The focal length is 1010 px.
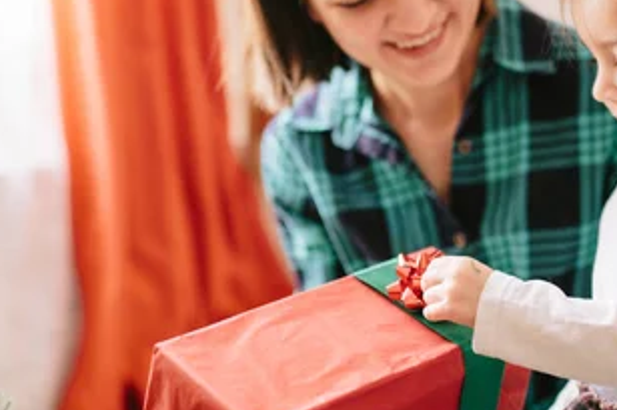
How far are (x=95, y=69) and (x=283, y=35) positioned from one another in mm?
695

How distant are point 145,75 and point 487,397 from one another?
4.16 feet

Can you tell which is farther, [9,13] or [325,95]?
[9,13]

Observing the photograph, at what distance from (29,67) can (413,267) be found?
118 cm

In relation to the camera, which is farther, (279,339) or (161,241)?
(161,241)

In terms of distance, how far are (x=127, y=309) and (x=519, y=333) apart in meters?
1.34

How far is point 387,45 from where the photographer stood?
1.22 metres

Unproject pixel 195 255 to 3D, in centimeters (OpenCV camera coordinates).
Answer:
(-24, 11, 218)

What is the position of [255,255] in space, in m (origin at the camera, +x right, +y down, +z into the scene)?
(-0.12, 0.11, 2.26)

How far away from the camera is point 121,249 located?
2048mm

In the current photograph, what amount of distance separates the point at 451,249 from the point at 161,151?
0.87 meters

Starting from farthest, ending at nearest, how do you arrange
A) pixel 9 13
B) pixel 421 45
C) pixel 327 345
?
pixel 9 13 > pixel 421 45 > pixel 327 345

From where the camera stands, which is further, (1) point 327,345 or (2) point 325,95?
(2) point 325,95

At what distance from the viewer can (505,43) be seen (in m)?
1.35

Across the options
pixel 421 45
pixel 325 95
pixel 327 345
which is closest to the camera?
pixel 327 345

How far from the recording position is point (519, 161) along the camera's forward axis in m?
1.35

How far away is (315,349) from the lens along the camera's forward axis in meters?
0.92

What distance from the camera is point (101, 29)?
1.96 metres

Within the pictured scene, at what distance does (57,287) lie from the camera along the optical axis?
6.82 feet

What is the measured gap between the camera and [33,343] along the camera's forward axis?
206 cm

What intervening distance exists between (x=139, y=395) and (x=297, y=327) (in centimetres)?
123

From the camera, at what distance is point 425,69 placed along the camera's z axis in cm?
122

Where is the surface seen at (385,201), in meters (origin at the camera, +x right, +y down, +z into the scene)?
(0.11, -0.01, 1.40)
